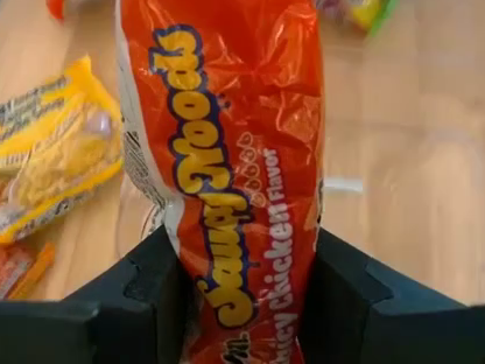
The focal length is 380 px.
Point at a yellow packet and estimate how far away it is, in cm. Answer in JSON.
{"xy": [35, 152], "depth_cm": 29.7}
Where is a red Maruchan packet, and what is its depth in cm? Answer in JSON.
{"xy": [222, 93], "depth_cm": 6.5}
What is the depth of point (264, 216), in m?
0.07
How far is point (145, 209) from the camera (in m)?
0.32
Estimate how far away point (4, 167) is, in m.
0.29
